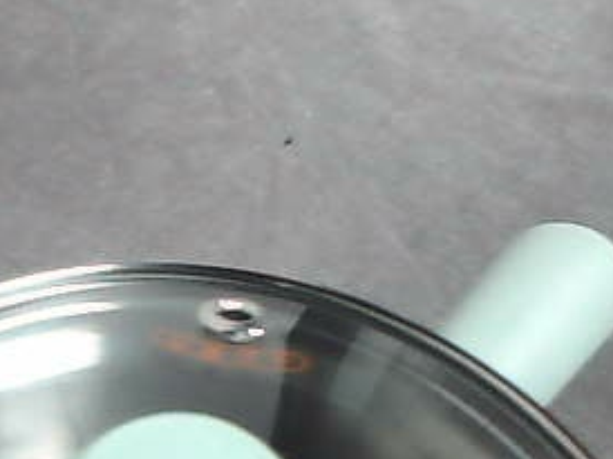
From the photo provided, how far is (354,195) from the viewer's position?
17.49 inches

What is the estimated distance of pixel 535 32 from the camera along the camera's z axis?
1.831 feet

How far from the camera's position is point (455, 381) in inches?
7.05

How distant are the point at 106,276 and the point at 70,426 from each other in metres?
0.029

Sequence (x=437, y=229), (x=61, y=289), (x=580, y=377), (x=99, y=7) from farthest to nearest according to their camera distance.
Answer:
1. (x=99, y=7)
2. (x=437, y=229)
3. (x=580, y=377)
4. (x=61, y=289)

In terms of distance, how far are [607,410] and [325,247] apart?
12.1 centimetres

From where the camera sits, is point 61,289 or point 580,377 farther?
point 580,377

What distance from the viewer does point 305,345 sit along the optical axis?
0.608 ft

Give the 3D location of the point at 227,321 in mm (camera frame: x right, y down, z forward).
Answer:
(-15, 17, 187)

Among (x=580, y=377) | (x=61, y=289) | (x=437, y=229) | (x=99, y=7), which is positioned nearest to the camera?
(x=61, y=289)

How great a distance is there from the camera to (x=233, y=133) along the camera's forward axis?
18.29 inches

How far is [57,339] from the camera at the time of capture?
0.600 feet

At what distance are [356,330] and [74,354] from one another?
0.170 ft

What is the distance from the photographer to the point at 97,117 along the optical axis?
459mm

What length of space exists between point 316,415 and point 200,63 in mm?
345

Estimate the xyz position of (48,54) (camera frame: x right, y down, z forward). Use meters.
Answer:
(-0.126, -0.086, 0.489)

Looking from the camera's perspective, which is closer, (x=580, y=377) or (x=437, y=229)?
(x=580, y=377)

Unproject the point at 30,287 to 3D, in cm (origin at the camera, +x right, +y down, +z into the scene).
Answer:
(-5.2, 1.1, 18.5)

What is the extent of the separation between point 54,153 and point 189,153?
5.9cm

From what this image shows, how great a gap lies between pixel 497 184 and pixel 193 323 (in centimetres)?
29.6

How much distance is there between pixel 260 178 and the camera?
0.445 meters

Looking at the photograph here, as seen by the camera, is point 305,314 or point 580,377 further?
point 580,377

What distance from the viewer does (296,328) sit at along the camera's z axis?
0.187m
